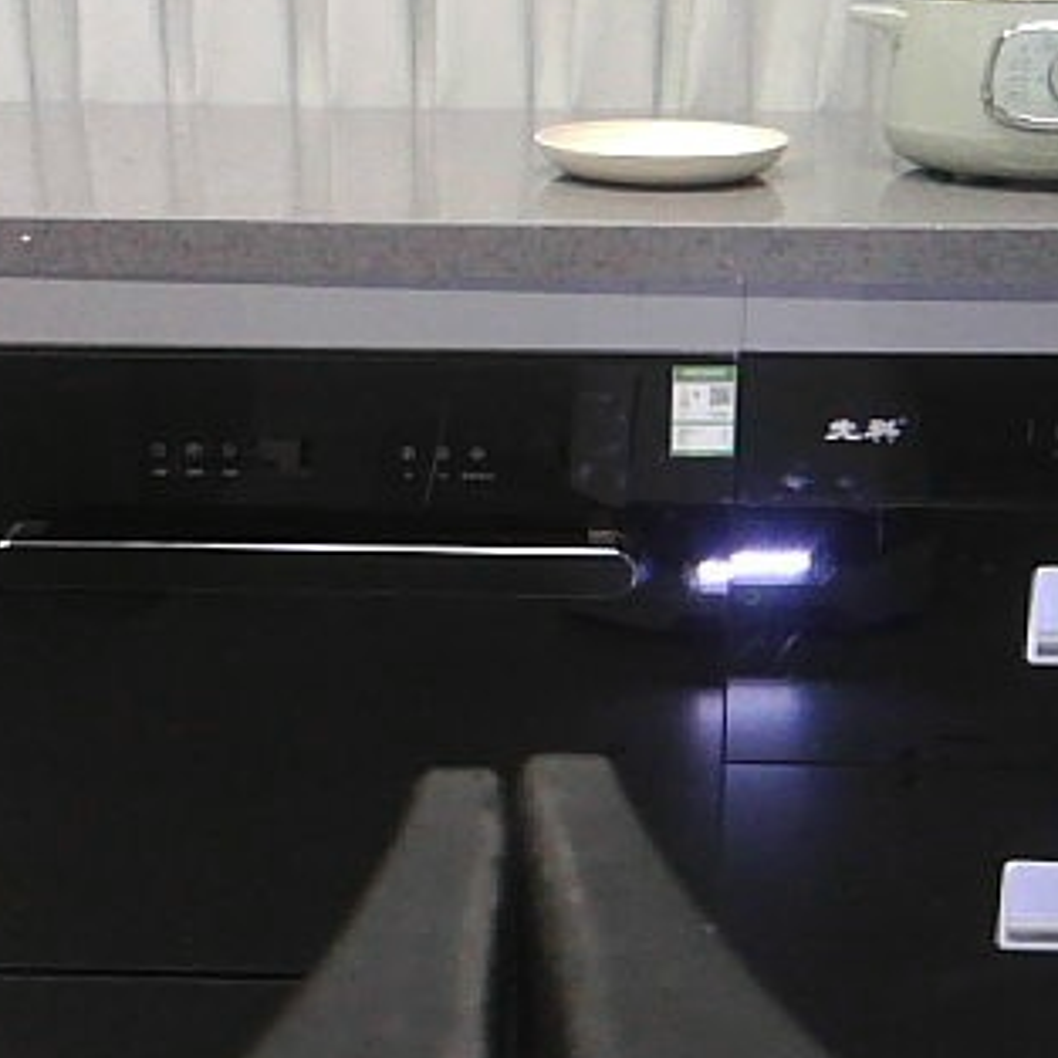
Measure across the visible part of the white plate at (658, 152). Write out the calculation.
Actual size ≈ 17.6 cm
Edges: (542, 152), (782, 152)
Apparent size = 782 − 542 = 240 px
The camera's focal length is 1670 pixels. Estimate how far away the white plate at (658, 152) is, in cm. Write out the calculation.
Depth = focal length × actual size ÷ apparent size = 1670 × 17.6 ÷ 240 = 122.5 cm
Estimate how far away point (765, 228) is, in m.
1.087
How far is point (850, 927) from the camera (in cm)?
127.0
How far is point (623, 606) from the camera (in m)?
1.189
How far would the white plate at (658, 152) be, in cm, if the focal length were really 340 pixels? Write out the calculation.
Depth = focal length × actual size ÷ apparent size = 340 × 17.6 ÷ 240 = 24.9 cm
